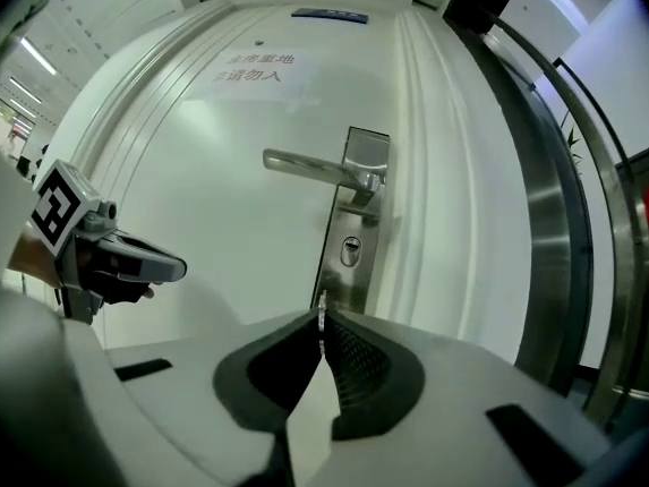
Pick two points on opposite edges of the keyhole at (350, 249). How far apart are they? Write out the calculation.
Physical size ≈ 3.7 cm
Opposite edges: (350, 237), (350, 266)
Size in pixels = 266 - 237 = 29 px
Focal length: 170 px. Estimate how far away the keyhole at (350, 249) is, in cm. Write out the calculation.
Distance = focal length * physical size / size in pixels = 170 * 3.7 / 29 = 21.7 cm
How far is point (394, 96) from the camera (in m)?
0.284
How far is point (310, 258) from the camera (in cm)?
22.3
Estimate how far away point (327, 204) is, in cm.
23.7
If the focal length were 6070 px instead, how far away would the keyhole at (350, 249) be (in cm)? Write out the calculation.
Distance = focal length * physical size / size in pixels = 6070 * 3.7 / 29 = 774.4 cm
